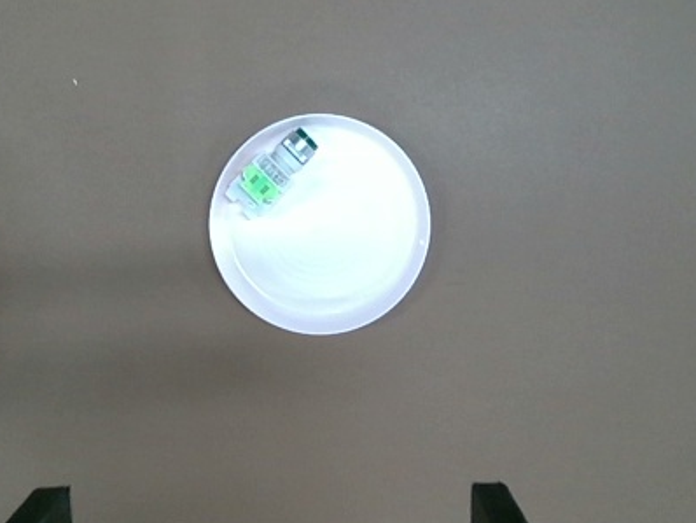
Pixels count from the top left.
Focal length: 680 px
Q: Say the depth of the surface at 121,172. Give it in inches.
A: 22.4 inches.
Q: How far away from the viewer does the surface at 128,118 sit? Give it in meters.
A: 0.564 meters.
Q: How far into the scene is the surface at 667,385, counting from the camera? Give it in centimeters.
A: 60.9 centimeters.
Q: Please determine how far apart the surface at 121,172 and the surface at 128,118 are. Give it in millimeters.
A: 46 millimeters.
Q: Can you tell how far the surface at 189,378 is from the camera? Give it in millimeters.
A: 595 millimeters.
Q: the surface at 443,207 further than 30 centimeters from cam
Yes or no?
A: Yes.
